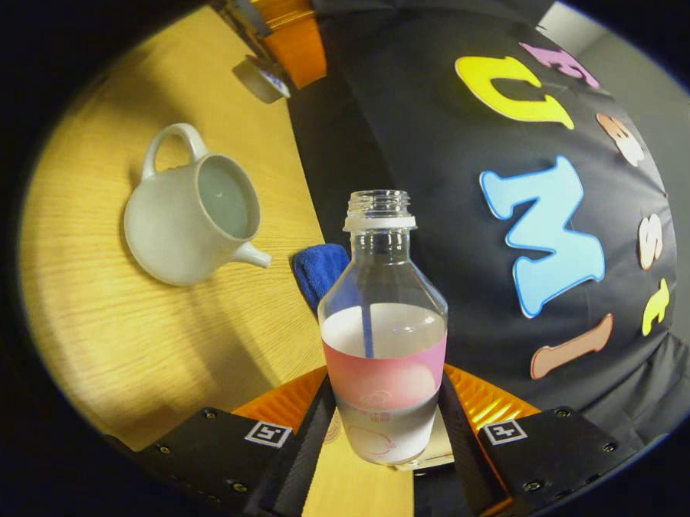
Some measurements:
Which would the camera see as farther away: the white teapot at 191,217 or the spot at pixel 448,182?
[A] the spot at pixel 448,182
[B] the white teapot at 191,217
-> [A]
Give me the difference in range between the spot at pixel 426,81 and the spot at pixel 197,316, the first being farther.
[A] 44.0 centimetres
[B] 23.6 centimetres
-> [B]
How far does the spot at pixel 503,394 lie from the point of view of this shot?
[A] 8.0 centimetres
[B] 5.2 centimetres
-> [A]
Based on this photo, what's the distance between the white teapot at 191,217 and the spot at pixel 549,193?
[A] 61.4 centimetres
[B] 31.4 centimetres
-> [A]
If I'm looking through this camera, how far away is the spot at pixel 549,193?
[A] 57.7 centimetres
[B] 16.8 centimetres
[C] 25.4 centimetres
[D] 38.2 centimetres
-> [D]
How far would I have to move to get from the spot at pixel 197,316 to the spot at pixel 402,165 in a straight line?
[A] 73.8 centimetres
[B] 27.1 centimetres
[C] 16.4 centimetres
[D] 44.8 centimetres
-> [D]
Could you work out the distance between the spot at pixel 463,88 and the spot at pixel 448,182?
[A] 18.3 centimetres
[B] 29.2 centimetres
-> [B]
